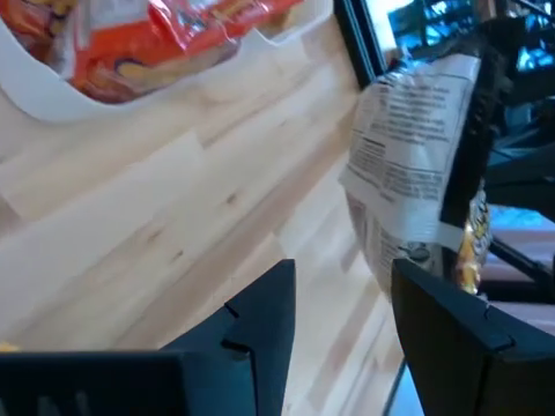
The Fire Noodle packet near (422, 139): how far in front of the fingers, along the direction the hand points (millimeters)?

27mm.

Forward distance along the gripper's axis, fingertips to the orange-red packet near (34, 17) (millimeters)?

106mm.

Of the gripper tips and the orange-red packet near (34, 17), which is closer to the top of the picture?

The orange-red packet near (34, 17).

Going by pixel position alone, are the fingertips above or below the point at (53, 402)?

Above.

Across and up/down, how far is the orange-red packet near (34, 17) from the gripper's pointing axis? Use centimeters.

Left 14.5cm, up 8.3cm.

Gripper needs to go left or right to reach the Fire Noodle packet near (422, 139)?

Right.

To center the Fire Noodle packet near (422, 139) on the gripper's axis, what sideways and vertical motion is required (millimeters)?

Right 27mm, up 36mm.

